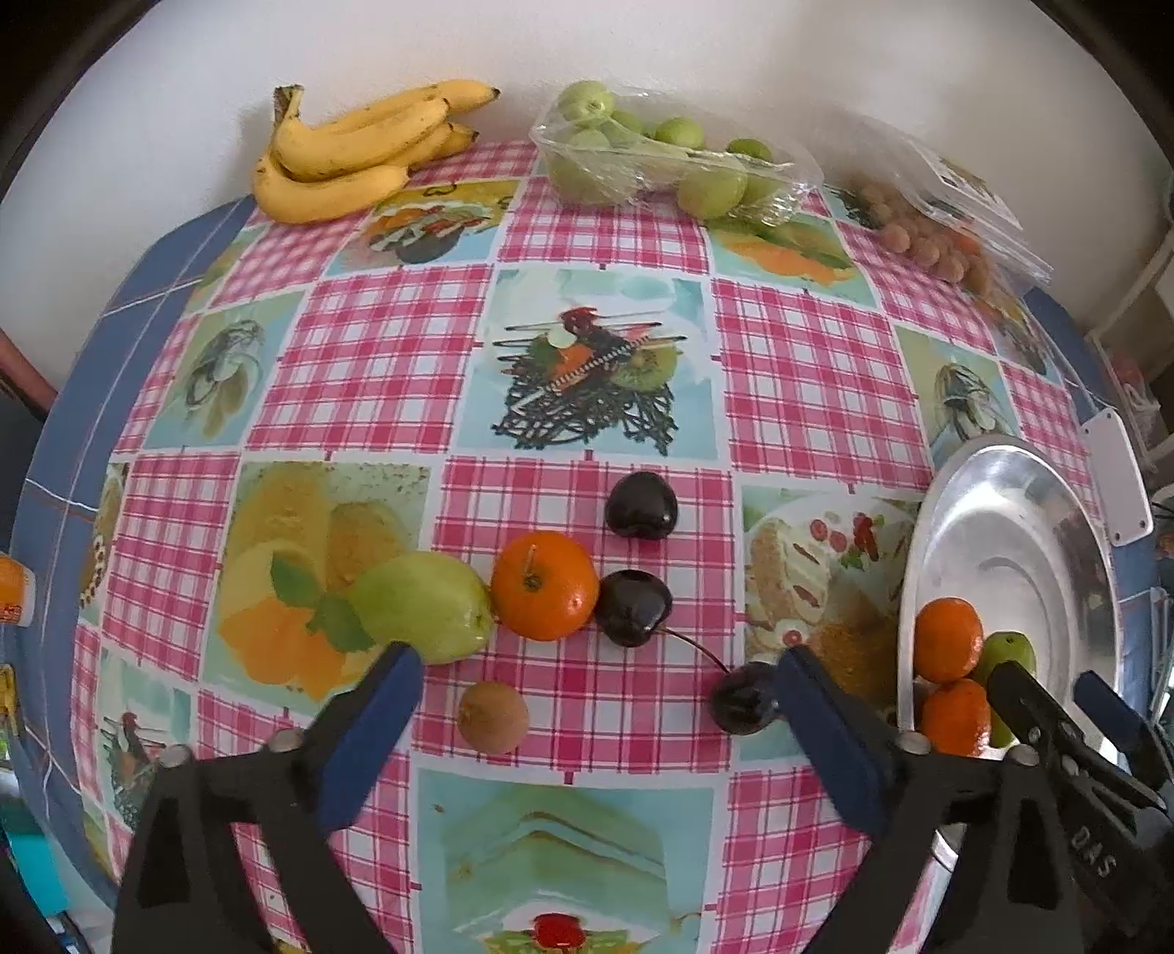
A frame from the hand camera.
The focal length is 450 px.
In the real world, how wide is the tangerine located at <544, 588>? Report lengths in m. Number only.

0.035

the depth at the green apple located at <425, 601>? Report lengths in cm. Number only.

13.0

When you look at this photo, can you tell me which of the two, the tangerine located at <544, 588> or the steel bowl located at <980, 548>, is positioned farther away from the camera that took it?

steel bowl

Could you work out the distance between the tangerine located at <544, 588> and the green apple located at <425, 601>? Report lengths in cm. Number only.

3.7

